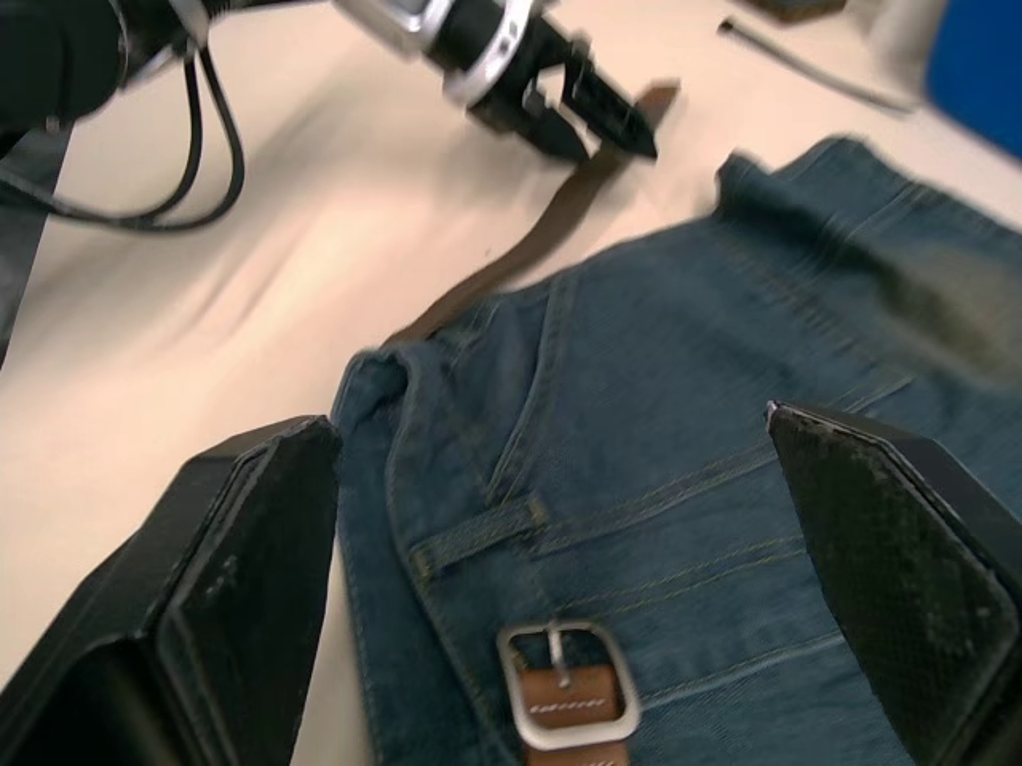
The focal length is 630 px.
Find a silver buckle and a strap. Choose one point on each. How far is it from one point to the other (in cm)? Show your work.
Silver buckle: pixel (540, 738), depth ~ 18.4 cm
Strap: pixel (569, 206), depth ~ 38.3 cm
Gap across the image ~ 21.4 cm
Depth gap = 38.3 - 18.4 = 19.9 cm
Straight-line distance = sqrt(gap across the image**2 + depth gap**2) = sqrt(21.4**2 + 19.9**2) = 29.2 cm
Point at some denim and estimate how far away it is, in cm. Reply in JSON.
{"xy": [559, 455], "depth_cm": 27.2}
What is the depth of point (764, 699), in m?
0.210
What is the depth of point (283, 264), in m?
0.365
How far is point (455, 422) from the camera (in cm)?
27.9
